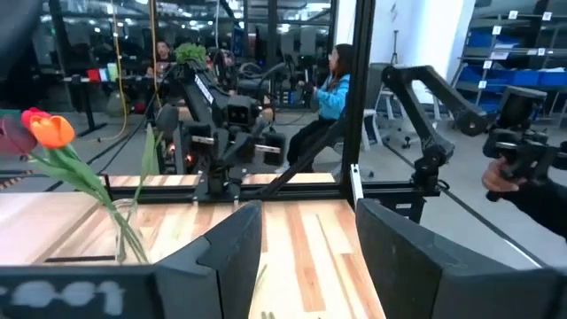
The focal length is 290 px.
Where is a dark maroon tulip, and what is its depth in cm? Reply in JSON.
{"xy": [19, 142], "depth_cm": 33.4}
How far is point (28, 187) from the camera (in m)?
2.658
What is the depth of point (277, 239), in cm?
63.4
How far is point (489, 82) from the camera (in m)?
4.203
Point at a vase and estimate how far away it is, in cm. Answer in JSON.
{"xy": [133, 252], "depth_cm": 52.3}
